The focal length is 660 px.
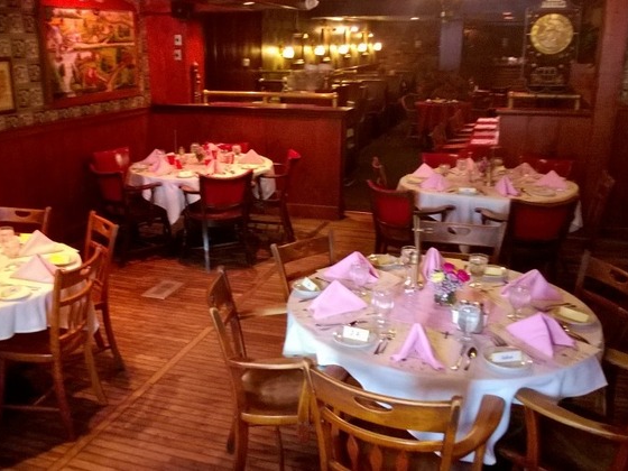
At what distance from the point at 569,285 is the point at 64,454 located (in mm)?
4425

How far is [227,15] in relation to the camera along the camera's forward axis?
12329 millimetres

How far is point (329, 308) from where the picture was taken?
9.96 ft

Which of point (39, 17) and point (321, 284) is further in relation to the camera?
point (39, 17)

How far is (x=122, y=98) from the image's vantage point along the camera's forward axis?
7.83 meters

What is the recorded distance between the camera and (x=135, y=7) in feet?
26.1

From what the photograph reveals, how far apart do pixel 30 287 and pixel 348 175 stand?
23.5 ft

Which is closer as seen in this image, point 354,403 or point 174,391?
point 354,403

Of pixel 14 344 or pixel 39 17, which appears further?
pixel 39 17

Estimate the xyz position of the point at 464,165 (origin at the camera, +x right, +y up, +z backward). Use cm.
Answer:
(140, 66, -627)

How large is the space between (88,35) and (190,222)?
240 centimetres

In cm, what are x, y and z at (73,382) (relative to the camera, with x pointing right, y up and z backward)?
(-156, -96, -414)

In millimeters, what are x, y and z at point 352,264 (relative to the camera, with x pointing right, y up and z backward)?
(201, -151, -3479)

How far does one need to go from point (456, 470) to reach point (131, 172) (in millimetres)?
4871

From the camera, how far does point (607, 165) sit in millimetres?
7154

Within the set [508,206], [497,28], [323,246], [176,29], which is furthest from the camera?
[497,28]

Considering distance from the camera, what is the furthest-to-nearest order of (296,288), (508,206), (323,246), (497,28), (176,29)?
(497,28)
(176,29)
(508,206)
(323,246)
(296,288)

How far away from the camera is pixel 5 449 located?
3449 mm

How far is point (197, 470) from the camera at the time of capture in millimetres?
3324

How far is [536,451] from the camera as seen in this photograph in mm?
2613

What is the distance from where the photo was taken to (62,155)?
22.2 feet

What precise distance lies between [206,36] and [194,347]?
885 centimetres

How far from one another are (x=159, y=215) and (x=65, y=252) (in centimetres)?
262
